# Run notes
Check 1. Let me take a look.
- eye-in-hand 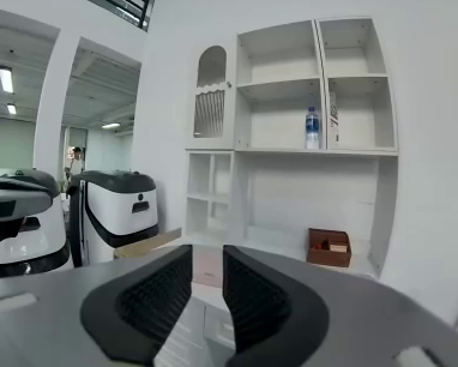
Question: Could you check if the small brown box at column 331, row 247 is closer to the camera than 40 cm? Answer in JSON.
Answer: {"answer": false}

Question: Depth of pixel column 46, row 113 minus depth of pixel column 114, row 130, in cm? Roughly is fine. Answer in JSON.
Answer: {"answer_cm": -348}

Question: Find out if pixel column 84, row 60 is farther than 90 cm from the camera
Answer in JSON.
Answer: {"answer": true}

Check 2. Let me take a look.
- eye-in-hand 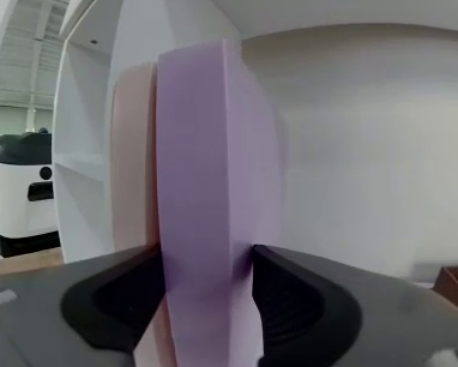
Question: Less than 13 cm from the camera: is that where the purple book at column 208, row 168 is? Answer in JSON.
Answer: {"answer": true}

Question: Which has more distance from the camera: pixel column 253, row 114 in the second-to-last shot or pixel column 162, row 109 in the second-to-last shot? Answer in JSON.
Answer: {"answer": "pixel column 162, row 109 in the second-to-last shot"}

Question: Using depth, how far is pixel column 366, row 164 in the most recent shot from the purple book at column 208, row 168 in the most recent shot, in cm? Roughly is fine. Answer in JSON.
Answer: {"answer_cm": 31}

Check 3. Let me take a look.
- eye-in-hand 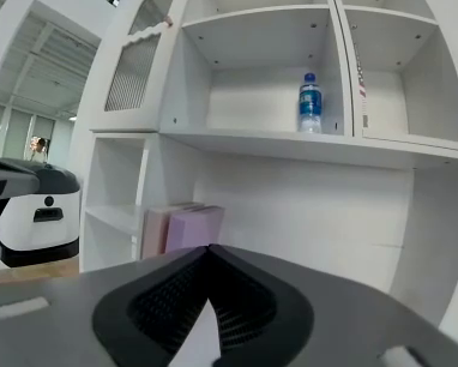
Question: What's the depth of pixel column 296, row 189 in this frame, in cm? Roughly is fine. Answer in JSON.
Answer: {"answer_cm": 56}

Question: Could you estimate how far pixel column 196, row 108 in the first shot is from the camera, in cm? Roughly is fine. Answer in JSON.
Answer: {"answer_cm": 92}

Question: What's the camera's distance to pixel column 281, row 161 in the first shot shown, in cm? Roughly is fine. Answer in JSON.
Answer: {"answer_cm": 103}

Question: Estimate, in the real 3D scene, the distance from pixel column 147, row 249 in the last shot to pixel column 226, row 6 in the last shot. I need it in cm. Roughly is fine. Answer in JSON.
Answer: {"answer_cm": 92}

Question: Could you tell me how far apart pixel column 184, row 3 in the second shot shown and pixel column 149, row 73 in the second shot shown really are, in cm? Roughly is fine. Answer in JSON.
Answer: {"answer_cm": 16}

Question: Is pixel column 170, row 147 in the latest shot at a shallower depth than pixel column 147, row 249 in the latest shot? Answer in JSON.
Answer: {"answer": false}

